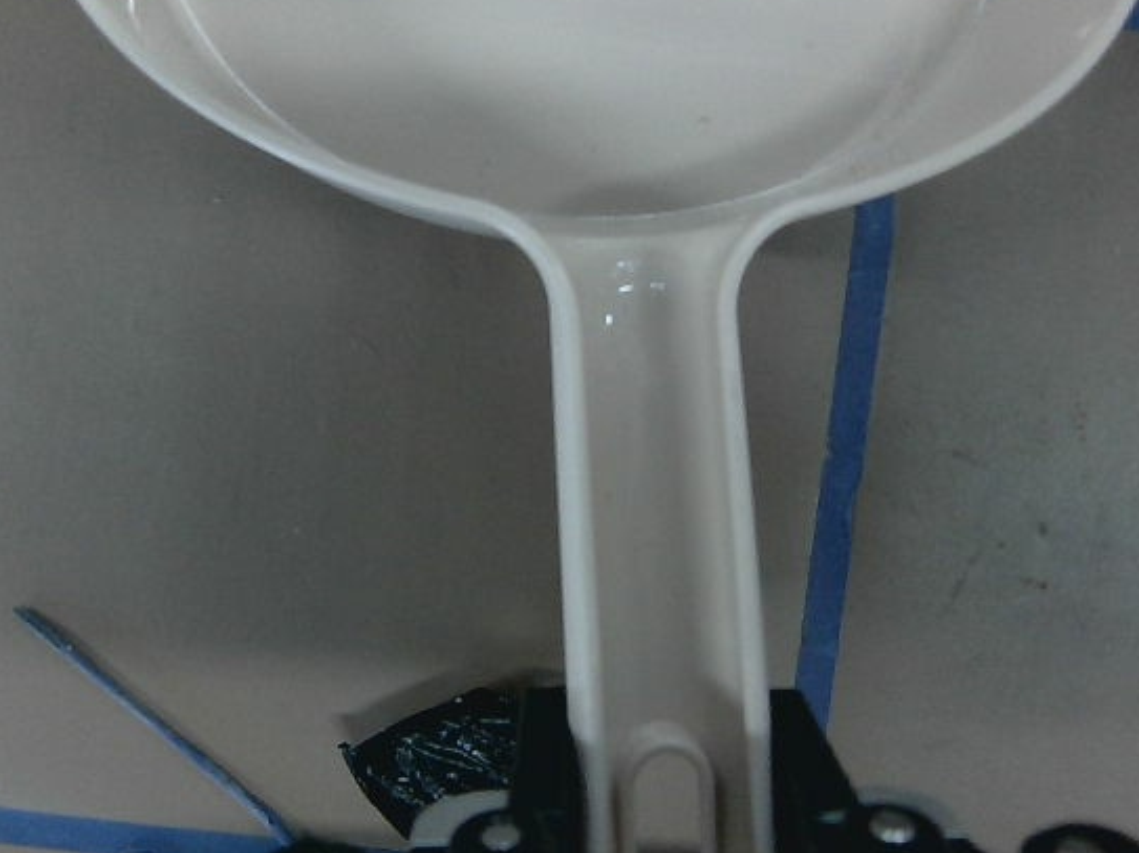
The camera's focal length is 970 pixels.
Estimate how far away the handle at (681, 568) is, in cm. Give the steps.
Real span: about 2.8 cm
Endpoints: (562, 572), (755, 566)
Span in pixels = sqrt((755 - 562)^2 + (572 - 566)^2) = 193 px
Depth = focal length * real span / span in pixels = 970 * 2.8 / 193 = 14.1 cm
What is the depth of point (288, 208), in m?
0.239
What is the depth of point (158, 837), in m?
0.247
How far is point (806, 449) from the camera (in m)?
0.244
